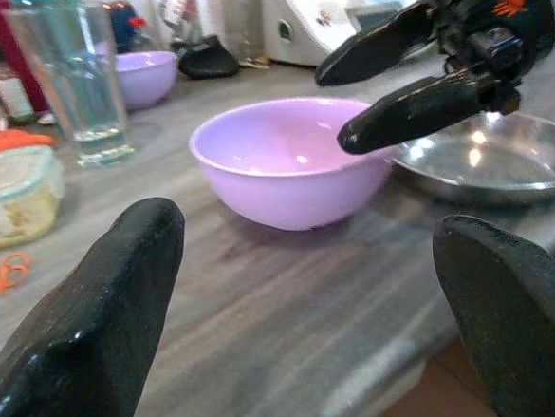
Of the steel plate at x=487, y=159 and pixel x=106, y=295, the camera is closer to pixel x=106, y=295.
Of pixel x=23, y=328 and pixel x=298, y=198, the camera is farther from pixel x=298, y=198.
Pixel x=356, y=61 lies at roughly 9 inches from the camera.
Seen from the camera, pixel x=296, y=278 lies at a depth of 9 inches.
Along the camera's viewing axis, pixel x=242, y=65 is 28 inches out.
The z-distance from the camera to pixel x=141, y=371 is 3 inches.
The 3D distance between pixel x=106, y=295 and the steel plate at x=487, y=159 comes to 13 inches.
